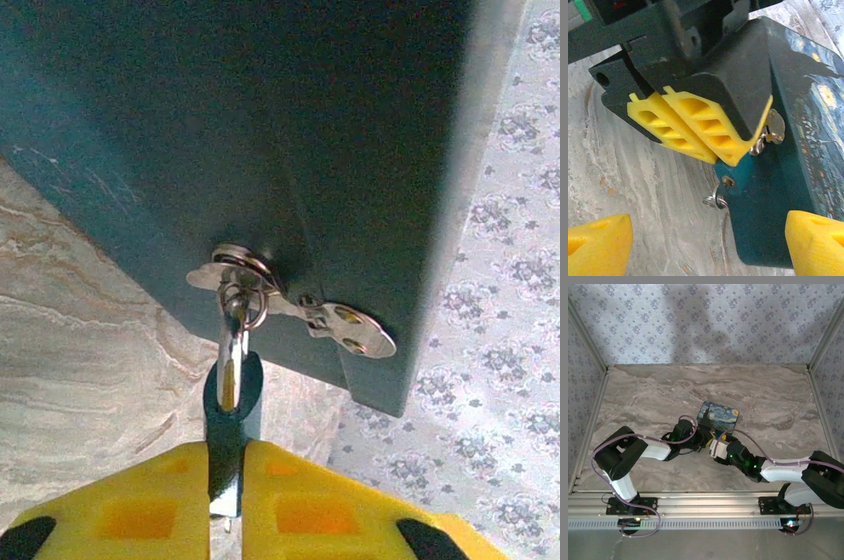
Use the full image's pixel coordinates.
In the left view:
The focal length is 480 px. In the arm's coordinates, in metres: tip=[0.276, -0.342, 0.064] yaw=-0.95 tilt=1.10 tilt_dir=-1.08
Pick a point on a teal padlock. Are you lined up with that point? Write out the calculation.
Teal padlock: at (230, 420)
Where the gripper would land if lowered vertically: (44, 390)
Offset right in the image ≈ 0.000 m
Offset up in the image ≈ 0.015 m, ignoring height (the point only appears below the landing spot because of the viewpoint)
Image right, in the arm's axes = (cos(yaw), sin(yaw)) = (cos(-0.95), sin(-0.95)) = (0.582, -0.813)
Image up, in the arm's axes = (-sin(yaw), cos(yaw)) = (0.813, 0.582)
Move = offset right × image right + offset up × image up = 0.000 × (0.582, -0.813) + 0.015 × (0.813, 0.582) = (0.012, 0.009) m
Target = tip + move = (0.276, -0.342) + (0.012, 0.009) = (0.288, -0.333) m
Length of the move = √(0.012² + 0.009²) = 0.015 m
Lined up (within 0.02 m)? 0.015 < 0.02, so yes
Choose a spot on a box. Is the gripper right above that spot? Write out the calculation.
Box: at (250, 121)
Where the gripper would land if lowered vertically: (44, 390)
Offset right in the image ≈ -0.010 m, ignoring height (the point only appears right of the landing spot because of the viewpoint)
Offset up in the image ≈ 0.069 m
Image right, in the arm's axes = (cos(yaw), sin(yaw)) = (cos(-0.95), sin(-0.95)) = (0.582, -0.813)
Image up, in the arm's axes = (-sin(yaw), cos(yaw)) = (0.813, 0.582)
Move = offset right × image right + offset up × image up = -0.010 × (0.582, -0.813) + 0.069 × (0.813, 0.582) = (0.050, 0.048) m
Target = tip + move = (0.276, -0.342) + (0.050, 0.048) = (0.326, -0.294) m
Length of the move = √(0.050² + 0.048²) = 0.069 m
Lined up (within 0.02 m)? 0.069 ≥ 0.02, so no
